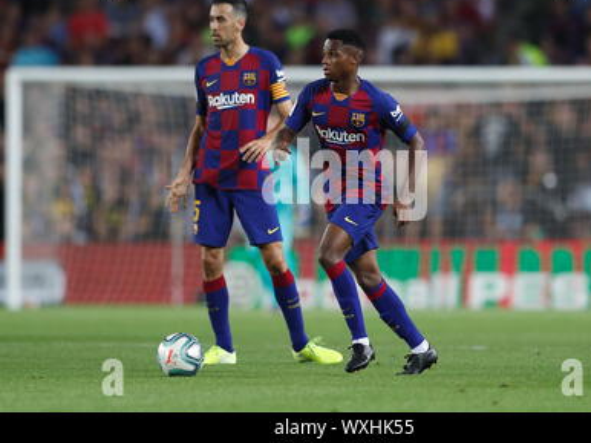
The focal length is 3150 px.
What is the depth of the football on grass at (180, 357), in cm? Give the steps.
Edges: (156, 354), (203, 354)
Physical size: about 27.5 cm
Size in the image = 203 - 156 = 47 px
Depth = focal length * physical size / size in the image = 3150 * 27.5 / 47 = 1843.1 cm
